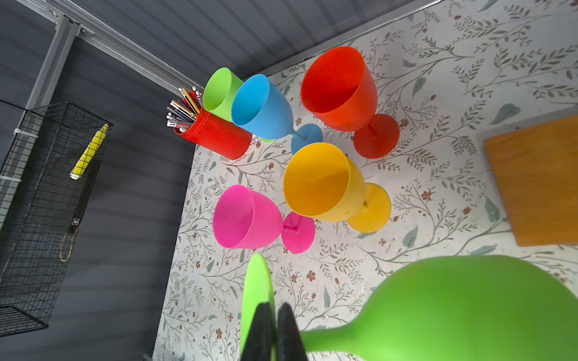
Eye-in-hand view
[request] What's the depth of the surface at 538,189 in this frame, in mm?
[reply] 282 mm
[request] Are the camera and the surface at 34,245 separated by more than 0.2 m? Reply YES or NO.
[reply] YES
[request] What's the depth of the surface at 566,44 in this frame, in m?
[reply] 0.312 m
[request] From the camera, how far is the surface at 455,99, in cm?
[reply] 36.8 cm
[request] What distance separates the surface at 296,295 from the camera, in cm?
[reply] 44.0 cm
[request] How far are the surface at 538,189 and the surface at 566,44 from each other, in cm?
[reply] 17.6 cm
